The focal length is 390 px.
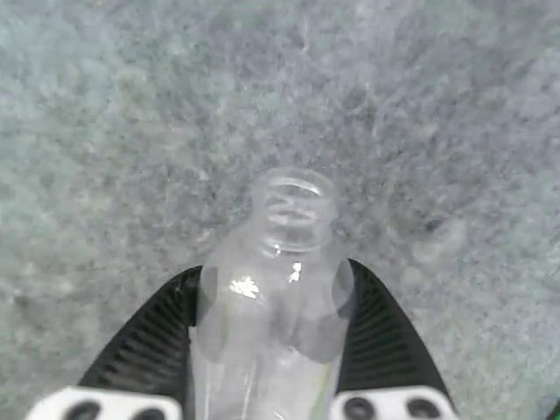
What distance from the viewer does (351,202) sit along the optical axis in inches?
5.93

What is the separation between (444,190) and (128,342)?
0.400 ft

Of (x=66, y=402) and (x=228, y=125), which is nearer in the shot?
(x=66, y=402)

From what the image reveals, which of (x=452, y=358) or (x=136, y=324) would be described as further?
(x=452, y=358)

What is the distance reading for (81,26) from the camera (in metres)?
0.123

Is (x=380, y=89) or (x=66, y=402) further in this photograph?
(x=380, y=89)

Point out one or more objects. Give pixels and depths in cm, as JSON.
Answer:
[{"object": "uncapped bottle", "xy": [282, 249], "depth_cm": 13.8}]

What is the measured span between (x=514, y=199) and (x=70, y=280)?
0.571 ft

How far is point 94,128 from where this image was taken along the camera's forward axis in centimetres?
13.3

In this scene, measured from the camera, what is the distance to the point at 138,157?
0.137 meters

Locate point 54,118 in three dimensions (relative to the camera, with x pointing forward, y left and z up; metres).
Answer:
(0.130, 0.077, 0.030)

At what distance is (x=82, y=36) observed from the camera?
4.89 inches

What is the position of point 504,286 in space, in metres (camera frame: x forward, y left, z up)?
(0.170, -0.093, -0.032)

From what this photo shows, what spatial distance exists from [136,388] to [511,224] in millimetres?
149

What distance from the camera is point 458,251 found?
162 mm

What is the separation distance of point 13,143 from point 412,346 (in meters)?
0.138

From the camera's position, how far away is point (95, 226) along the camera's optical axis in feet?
0.469

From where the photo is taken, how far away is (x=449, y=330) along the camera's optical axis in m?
0.174
